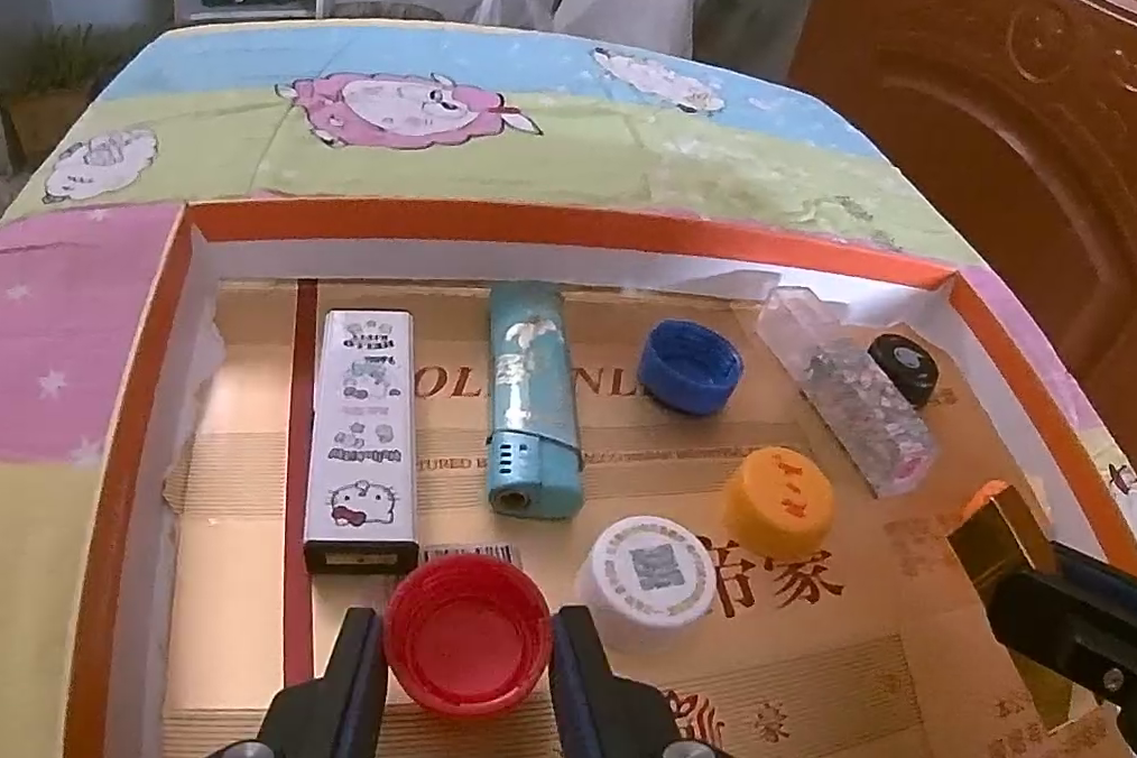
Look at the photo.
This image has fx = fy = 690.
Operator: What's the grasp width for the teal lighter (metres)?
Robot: about 0.021 m
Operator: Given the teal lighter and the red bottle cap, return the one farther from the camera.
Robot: the teal lighter
